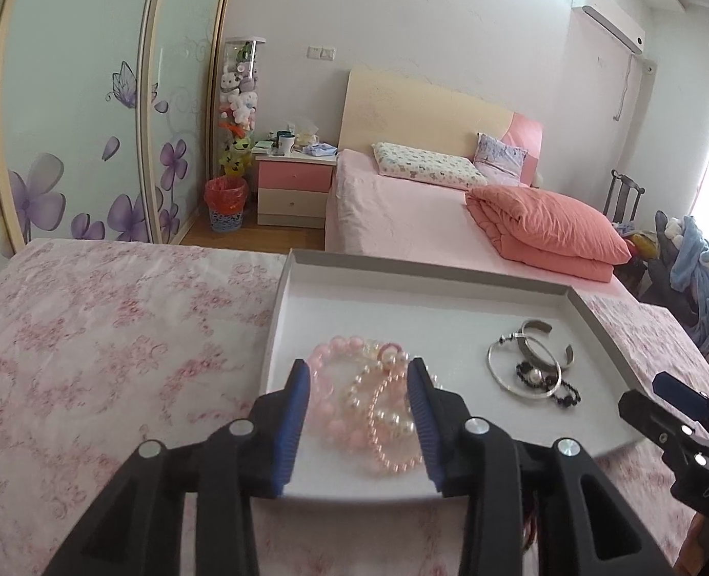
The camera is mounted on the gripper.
How far does point <115, 305> lie from the point of view of this shot (meters)? 0.225
Estimate the camera's range to point <202, 243>. Use meters. 1.652
What distance separates point <333, 139> from point <288, 46> (meters)? 0.736
How far does the camera sit from point <333, 139> (meters)? 1.951
